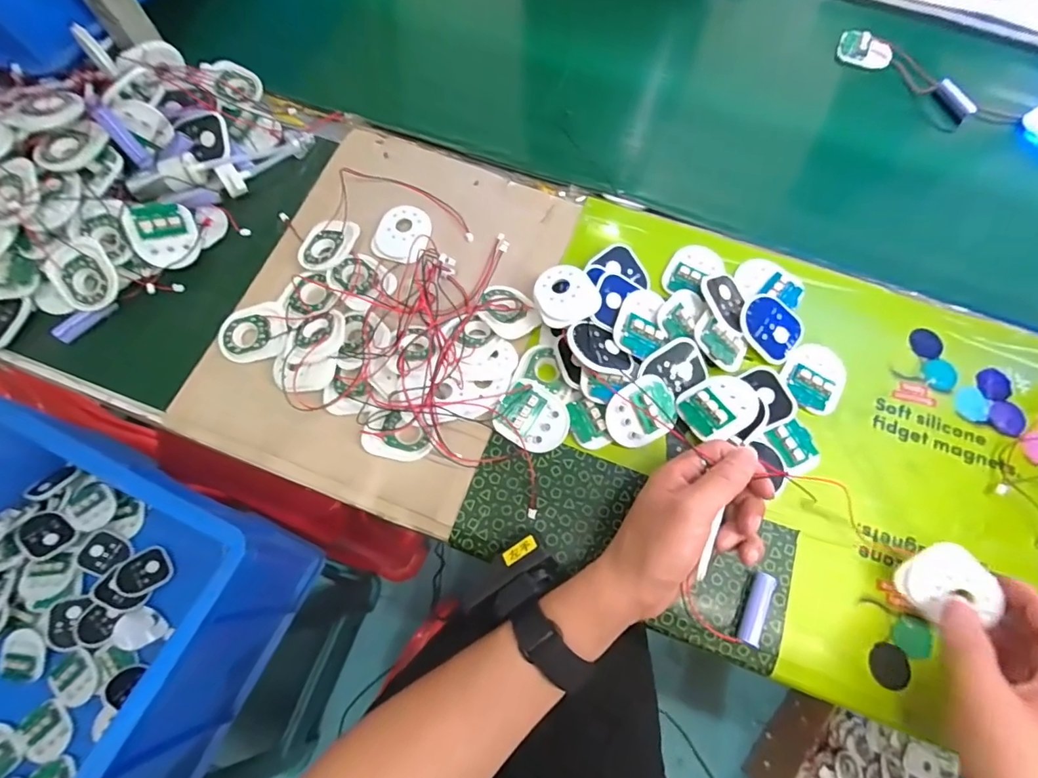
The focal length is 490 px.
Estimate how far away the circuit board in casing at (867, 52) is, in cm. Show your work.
Edges: (838, 42), (893, 59)
True span ≈ 6.7 cm
Span in pixels = √((893 - 838)² + (59 - 42)²) = 58 px
Depth = focal length · true span / span in pixels = 490 · 6.7 / 58 = 56.6 cm
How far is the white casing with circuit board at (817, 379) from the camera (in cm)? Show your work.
Edges: (830, 349), (800, 407)
True span ≈ 5.4 cm
Span in pixels = √((830 - 800)² + (407 - 349)²) = 65 px
Depth = focal length · true span / span in pixels = 490 · 5.4 / 65 = 40.7 cm
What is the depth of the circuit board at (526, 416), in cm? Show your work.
Edges: (503, 396), (564, 440)
True span ≈ 5.9 cm
Span in pixels = √((564 - 503)² + (440 - 396)²) = 75 px
Depth = focal length · true span / span in pixels = 490 · 5.9 / 75 = 38.5 cm
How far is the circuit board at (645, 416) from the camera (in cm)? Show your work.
Edges: (642, 375), (642, 446)
True span ≈ 5.6 cm
Span in pixels = 446 - 375 = 71 px
Depth = focal length · true span / span in pixels = 490 · 5.6 / 71 = 38.6 cm
